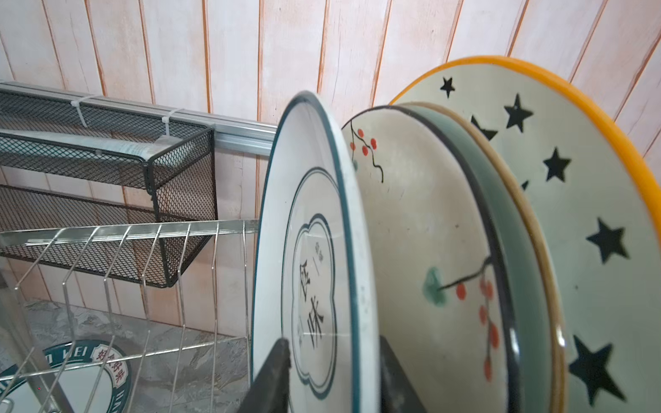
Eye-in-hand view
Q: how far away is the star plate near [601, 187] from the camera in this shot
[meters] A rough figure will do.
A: 0.09 meters
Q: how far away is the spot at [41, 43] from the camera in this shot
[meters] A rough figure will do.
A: 0.35 meters
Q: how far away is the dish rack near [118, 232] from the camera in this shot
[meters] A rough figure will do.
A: 0.25 meters
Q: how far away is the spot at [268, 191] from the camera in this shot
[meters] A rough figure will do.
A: 0.20 meters
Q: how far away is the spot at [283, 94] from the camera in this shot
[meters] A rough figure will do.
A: 0.36 meters
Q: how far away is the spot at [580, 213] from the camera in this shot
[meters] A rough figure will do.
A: 0.10 meters
